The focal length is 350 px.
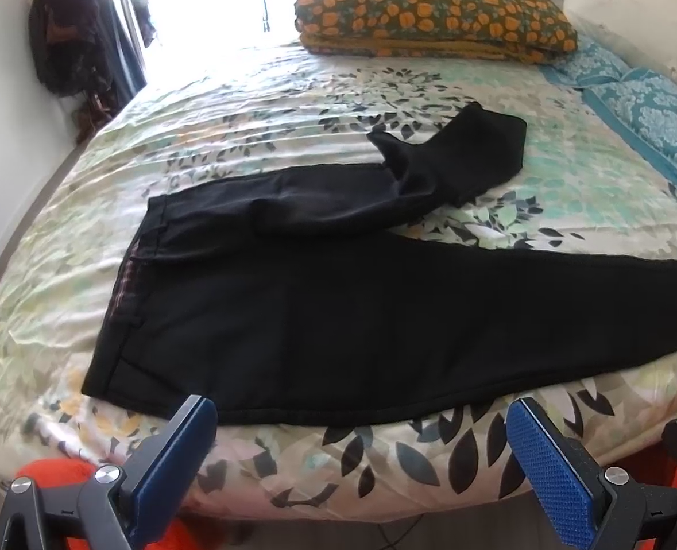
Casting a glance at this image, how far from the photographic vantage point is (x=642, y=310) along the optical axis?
0.317m

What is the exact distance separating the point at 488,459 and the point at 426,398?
3.13 inches

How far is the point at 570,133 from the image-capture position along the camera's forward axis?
635 millimetres

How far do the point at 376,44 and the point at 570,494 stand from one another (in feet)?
3.929

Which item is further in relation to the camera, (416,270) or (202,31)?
(202,31)

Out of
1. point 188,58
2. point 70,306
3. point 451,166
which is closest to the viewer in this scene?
point 70,306

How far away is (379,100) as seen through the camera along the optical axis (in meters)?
0.739

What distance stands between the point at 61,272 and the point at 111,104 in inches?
94.28

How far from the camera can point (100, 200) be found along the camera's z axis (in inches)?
23.05

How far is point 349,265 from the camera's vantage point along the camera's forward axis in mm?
387

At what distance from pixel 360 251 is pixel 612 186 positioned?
1.678 ft

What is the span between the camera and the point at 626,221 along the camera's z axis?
43.5 centimetres

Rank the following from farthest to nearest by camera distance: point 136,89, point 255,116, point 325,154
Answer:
point 136,89 → point 255,116 → point 325,154

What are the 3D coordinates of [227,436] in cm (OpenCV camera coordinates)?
(-9.8, 13.8, 27.4)

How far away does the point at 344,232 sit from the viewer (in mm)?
408

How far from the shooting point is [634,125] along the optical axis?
2.062 ft

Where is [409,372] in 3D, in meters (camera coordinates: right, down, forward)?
(0.064, 0.089, 0.308)

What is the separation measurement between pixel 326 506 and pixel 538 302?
30.0 cm

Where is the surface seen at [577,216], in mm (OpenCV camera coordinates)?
(365, -96, 451)

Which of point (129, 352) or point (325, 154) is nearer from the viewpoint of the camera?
point (129, 352)

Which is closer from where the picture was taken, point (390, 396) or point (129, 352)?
point (390, 396)

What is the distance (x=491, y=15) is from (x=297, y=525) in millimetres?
1446

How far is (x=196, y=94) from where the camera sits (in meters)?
0.879
